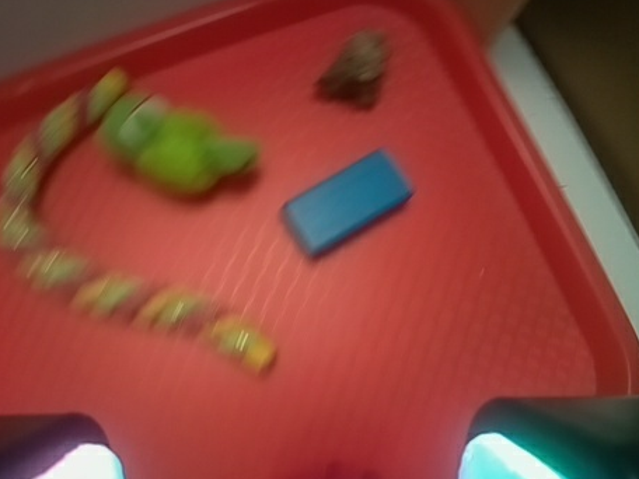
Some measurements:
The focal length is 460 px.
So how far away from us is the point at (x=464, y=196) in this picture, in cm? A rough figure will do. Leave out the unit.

25

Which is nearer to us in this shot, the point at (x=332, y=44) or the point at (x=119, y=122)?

point at (x=119, y=122)

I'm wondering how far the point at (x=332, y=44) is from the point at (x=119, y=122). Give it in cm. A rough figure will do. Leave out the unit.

13

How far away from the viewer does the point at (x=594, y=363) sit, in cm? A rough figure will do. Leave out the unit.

24

